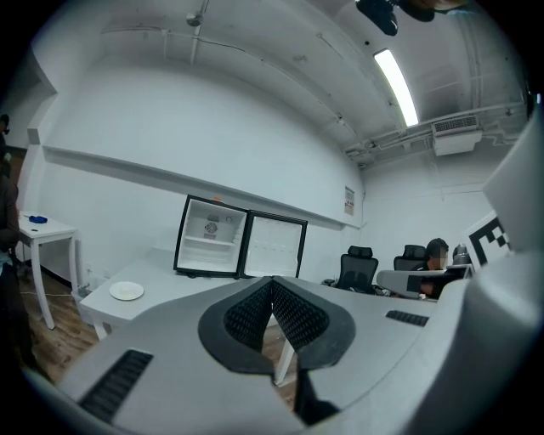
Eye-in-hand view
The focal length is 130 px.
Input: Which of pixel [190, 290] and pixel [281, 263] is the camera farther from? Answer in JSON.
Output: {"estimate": "pixel [281, 263]"}
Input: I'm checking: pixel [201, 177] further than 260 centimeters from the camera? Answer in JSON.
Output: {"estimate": false}
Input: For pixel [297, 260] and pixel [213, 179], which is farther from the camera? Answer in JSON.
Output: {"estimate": "pixel [213, 179]"}
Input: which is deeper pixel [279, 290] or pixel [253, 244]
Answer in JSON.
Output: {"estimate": "pixel [253, 244]"}
